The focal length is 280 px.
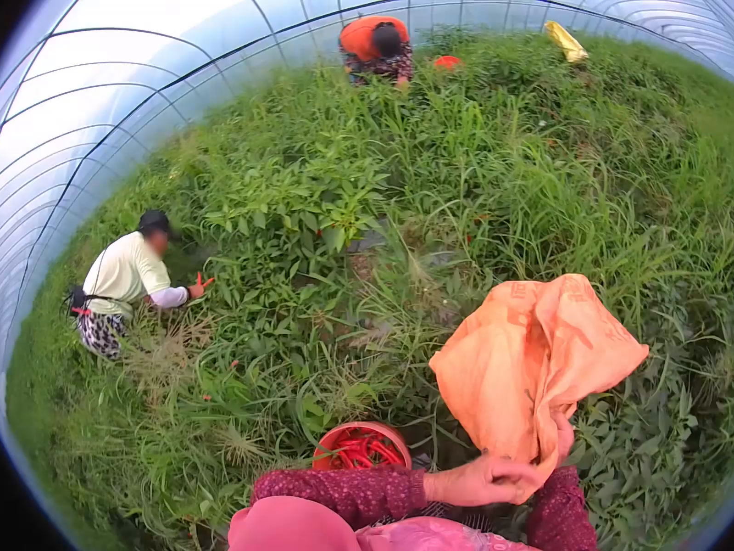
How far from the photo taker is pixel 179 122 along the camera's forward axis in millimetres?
2585

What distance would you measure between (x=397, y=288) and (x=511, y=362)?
576 mm

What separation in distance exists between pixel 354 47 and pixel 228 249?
1.63 meters

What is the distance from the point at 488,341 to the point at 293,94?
5.893ft

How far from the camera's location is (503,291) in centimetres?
73.1

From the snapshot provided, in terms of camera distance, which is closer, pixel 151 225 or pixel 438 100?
pixel 151 225

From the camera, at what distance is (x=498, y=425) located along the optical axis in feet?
1.09

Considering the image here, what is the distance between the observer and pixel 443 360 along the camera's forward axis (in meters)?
0.49

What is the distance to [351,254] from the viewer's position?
1586 mm

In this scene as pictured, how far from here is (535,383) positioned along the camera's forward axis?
0.40 m

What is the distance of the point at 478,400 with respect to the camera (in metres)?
0.38

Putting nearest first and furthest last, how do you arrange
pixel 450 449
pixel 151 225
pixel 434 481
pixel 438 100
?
pixel 434 481 → pixel 450 449 → pixel 151 225 → pixel 438 100

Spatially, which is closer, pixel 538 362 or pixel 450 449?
pixel 538 362

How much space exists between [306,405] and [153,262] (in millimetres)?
881

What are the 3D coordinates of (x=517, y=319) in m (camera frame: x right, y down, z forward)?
(0.297, 0.091, 0.503)

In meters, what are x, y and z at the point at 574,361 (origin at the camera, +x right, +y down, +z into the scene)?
(0.325, 0.145, 0.345)

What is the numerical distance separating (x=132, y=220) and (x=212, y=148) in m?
0.82

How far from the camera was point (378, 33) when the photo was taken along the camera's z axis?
1.33 meters

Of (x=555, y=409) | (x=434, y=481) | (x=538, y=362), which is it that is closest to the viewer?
(x=434, y=481)

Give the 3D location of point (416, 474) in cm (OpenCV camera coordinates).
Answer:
(5.5, 25.2, 28.6)

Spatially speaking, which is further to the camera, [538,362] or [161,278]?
[161,278]

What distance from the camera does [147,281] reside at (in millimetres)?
927

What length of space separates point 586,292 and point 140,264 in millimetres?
1543
